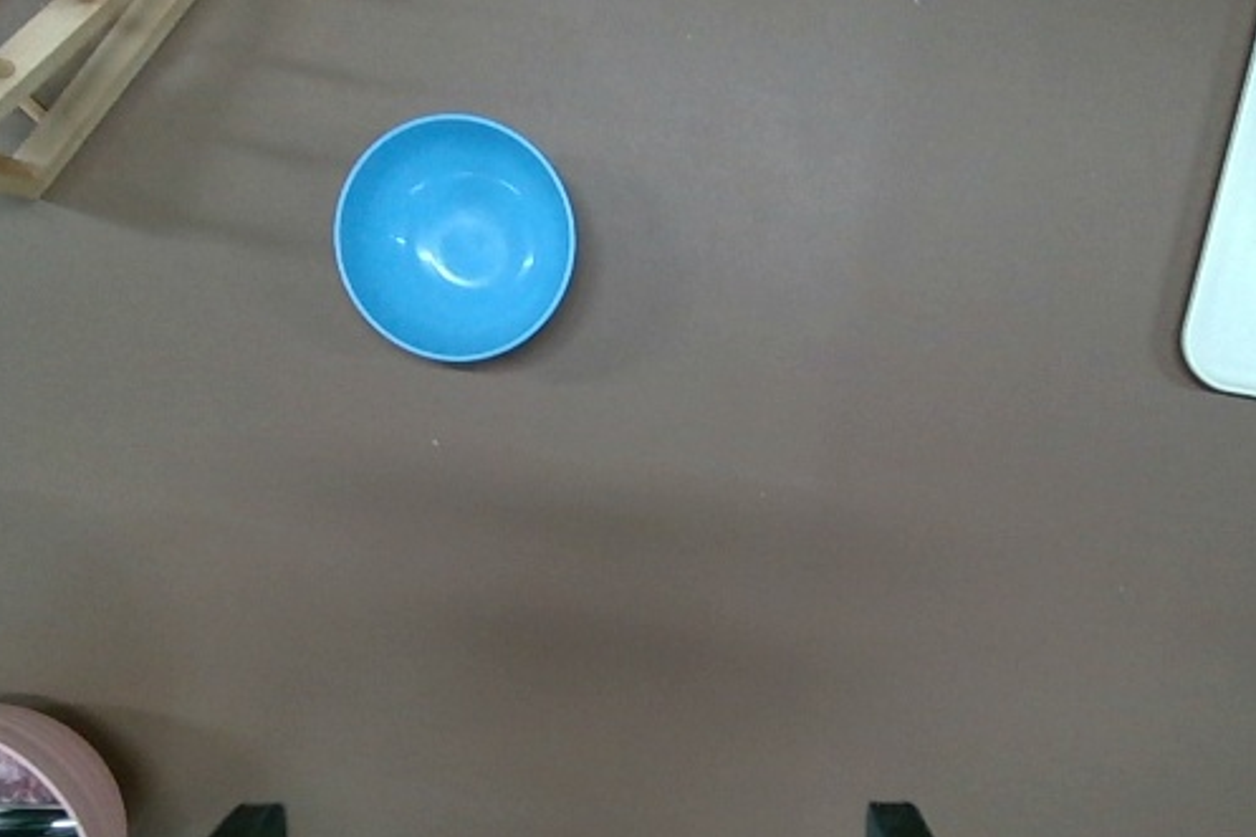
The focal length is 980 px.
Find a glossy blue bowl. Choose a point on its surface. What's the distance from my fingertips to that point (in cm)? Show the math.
Where the fingertips would meet: at (581, 824), depth ≈ 16.4 cm
Glossy blue bowl: at (458, 238), depth ≈ 58.3 cm
Ahead = object depth - fingertip depth = 58.3 - 16.4 = 41.9 cm
Right of the fingertips ≈ -9.9 cm
Down from the fingertips ≈ -19.0 cm
Distance = √(ahead² + right² + down²) = √(41.9² + (-9.9)² + (-19.0)²) = 47.1 cm
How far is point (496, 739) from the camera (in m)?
0.64
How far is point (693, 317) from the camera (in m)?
0.59
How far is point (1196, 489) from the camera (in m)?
0.60
